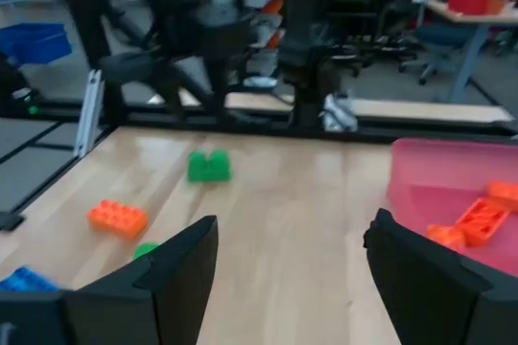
> Name the horizontal side of the orange block at (114, 217), as seen in the picture, where the gripper is.
right
> The orange block at (114, 217) is the target. Which way does the green block at (207, 171) have to move in the image to reach it, right or left?
left
> moving the gripper 20cm forward: do the fingertips end up past the green block at (207, 171)?
Nope.
